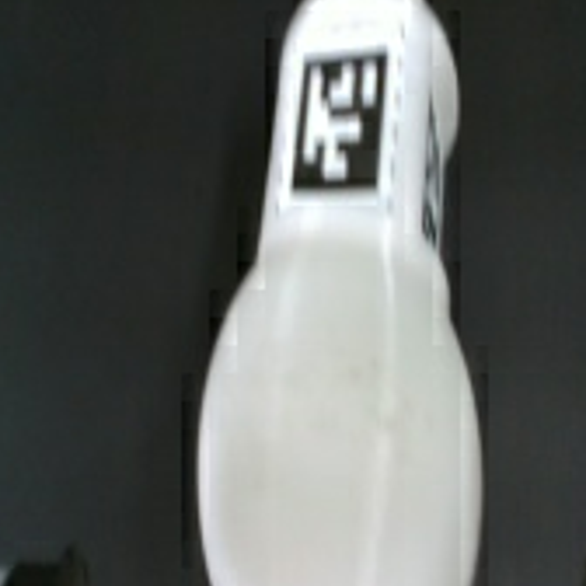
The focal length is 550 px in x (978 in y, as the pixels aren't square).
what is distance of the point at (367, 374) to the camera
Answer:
9.6 centimetres.
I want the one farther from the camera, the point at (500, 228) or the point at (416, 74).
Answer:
The point at (500, 228).
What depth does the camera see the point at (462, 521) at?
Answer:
10.0 centimetres.
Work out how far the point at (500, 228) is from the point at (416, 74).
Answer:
5.4 centimetres.
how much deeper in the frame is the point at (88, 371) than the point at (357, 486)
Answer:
6.2 centimetres.
